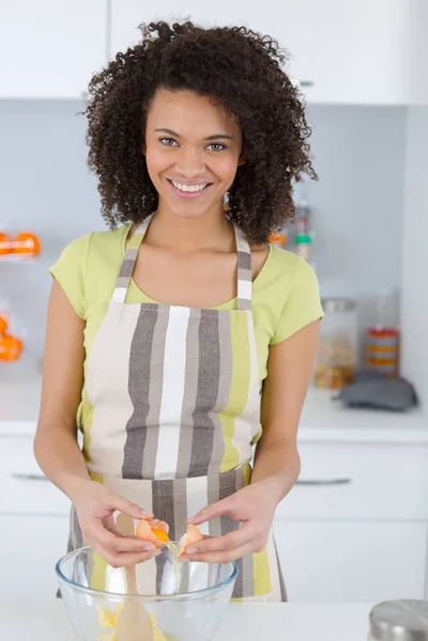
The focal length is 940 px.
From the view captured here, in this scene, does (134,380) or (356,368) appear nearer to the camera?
(134,380)

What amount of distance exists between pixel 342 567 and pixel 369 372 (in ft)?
2.10

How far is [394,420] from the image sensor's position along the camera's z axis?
2318 mm

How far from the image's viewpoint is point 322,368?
267 cm

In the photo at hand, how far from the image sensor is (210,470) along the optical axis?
4.66 ft

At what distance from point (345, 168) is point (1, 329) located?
1.10 metres

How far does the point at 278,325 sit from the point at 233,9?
3.85 ft

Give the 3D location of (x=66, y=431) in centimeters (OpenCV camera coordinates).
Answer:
(-22, 17, 143)

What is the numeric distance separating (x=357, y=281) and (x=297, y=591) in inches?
37.6

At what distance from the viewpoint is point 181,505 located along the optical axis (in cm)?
140

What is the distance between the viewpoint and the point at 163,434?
1.41 m

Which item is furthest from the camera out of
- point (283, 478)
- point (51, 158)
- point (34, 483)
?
point (51, 158)

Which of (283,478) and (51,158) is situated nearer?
(283,478)

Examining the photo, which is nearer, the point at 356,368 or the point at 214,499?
the point at 214,499

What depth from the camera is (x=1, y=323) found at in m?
2.69

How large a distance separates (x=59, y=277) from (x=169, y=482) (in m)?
0.36

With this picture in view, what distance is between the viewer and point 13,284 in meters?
2.81

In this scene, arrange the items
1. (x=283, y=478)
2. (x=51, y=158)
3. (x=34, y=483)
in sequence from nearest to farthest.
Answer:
(x=283, y=478) → (x=34, y=483) → (x=51, y=158)

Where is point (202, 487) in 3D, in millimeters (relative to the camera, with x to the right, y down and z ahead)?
(-17, 250, 1406)

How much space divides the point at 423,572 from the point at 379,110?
1295mm

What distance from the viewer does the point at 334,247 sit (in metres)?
2.79

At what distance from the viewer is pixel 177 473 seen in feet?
4.63

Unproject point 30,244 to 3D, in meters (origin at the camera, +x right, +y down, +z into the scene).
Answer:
(-0.52, -0.22, 2.68)
